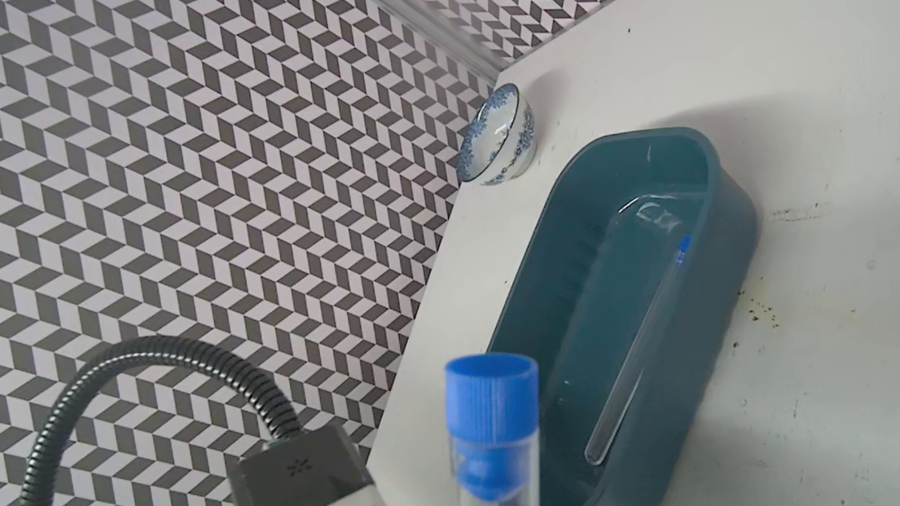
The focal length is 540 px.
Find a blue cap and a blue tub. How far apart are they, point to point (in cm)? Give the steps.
Blue cap: at (493, 395), depth ≈ 8.1 cm
Blue tub: at (739, 217), depth ≈ 31.6 cm
Offset across the image ≈ 15.9 cm
Depth offset = 31.6 - 8.1 = 23.5 cm
Total distance = √(offset across the image² + depth offset²) = √(15.9² + 23.5²) = 28.4 cm
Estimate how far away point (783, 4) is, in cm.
39.1
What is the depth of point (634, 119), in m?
0.484
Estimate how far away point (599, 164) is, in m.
0.431
